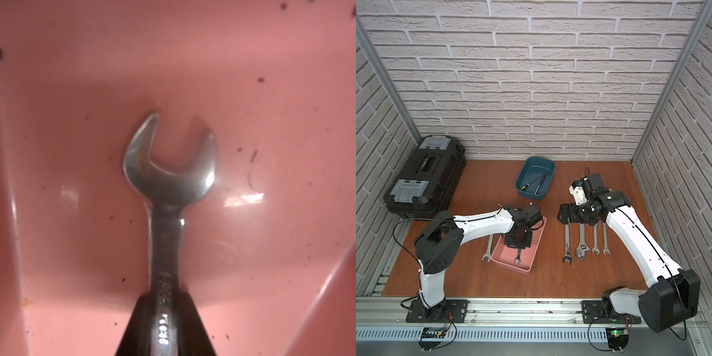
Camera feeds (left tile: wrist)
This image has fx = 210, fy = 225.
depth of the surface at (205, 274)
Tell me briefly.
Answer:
Looks like 9.0 centimeters.
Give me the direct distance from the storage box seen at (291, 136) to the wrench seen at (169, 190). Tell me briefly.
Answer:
Just about 4.1 centimeters.
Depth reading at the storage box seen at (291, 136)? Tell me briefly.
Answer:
6.5 centimeters, roughly.
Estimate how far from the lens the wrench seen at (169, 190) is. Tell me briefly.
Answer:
Its depth is about 7.2 centimeters.
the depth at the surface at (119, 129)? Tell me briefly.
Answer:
6.4 centimeters from the camera.
